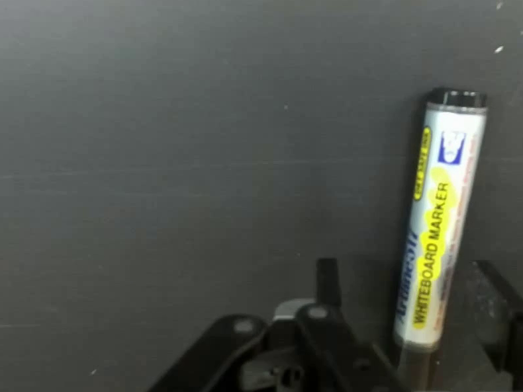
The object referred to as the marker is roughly 9 cm long.
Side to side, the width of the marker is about 2 cm.
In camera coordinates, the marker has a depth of 15 cm.
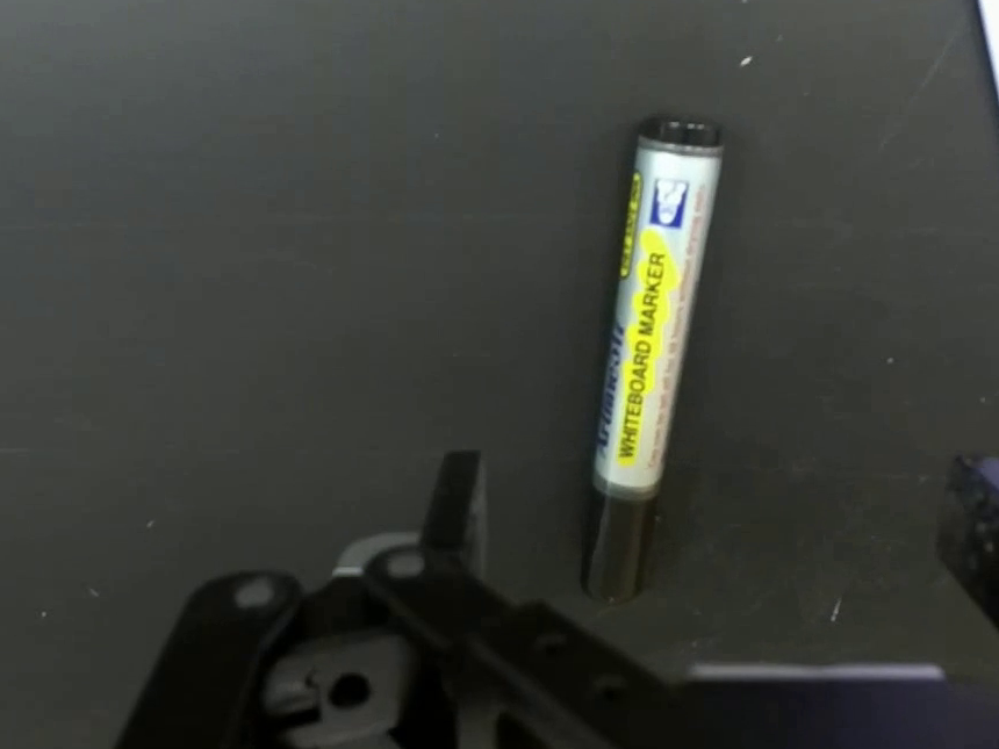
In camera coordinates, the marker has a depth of 18 cm.
